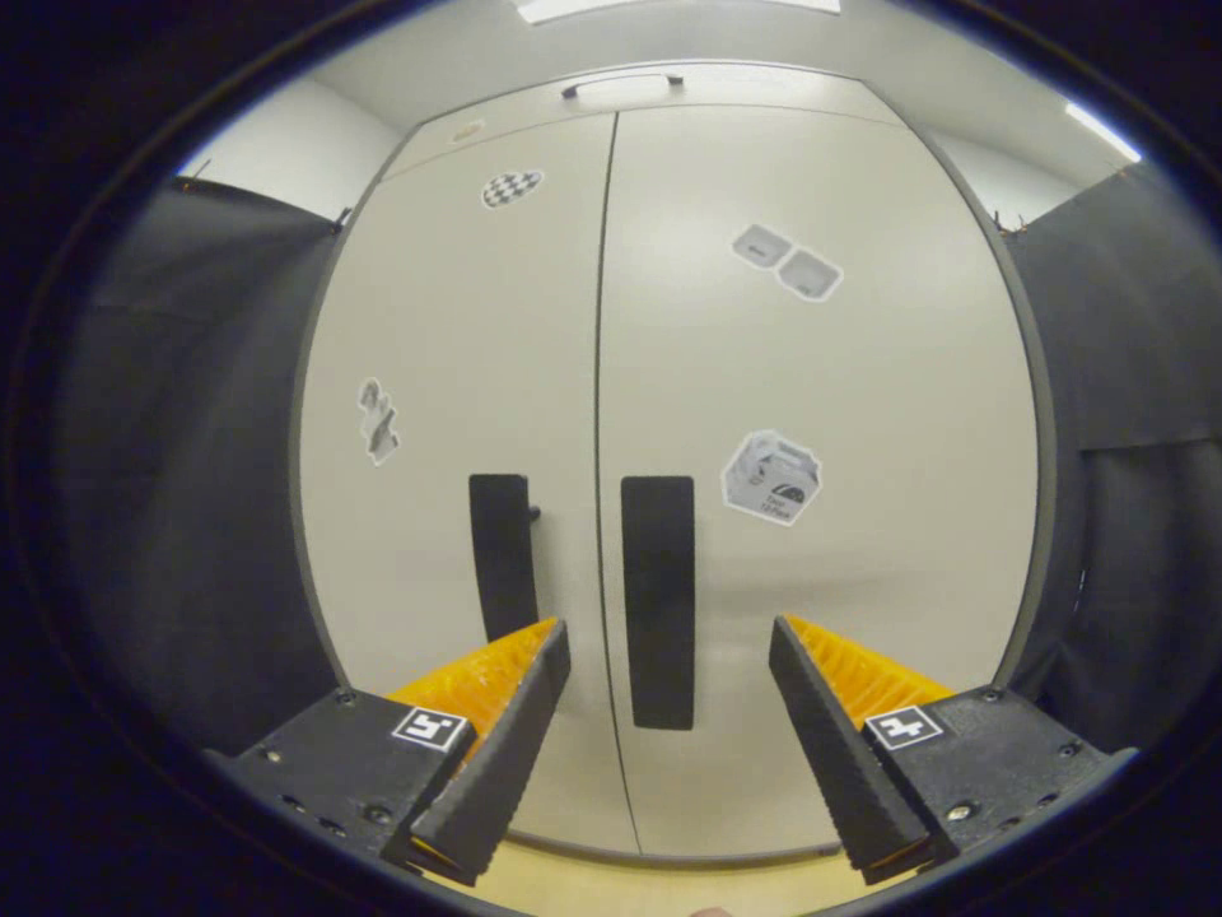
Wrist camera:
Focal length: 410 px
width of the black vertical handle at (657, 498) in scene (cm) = 3
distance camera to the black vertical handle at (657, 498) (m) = 0.17
